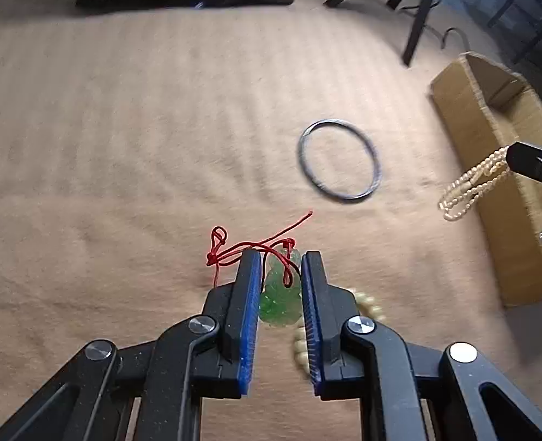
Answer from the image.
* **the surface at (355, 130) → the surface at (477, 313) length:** 19.3 cm.
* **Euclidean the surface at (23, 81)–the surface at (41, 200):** 10.5 cm.
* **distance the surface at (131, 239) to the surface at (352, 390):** 15.6 cm.
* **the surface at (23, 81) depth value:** 18.9 cm.
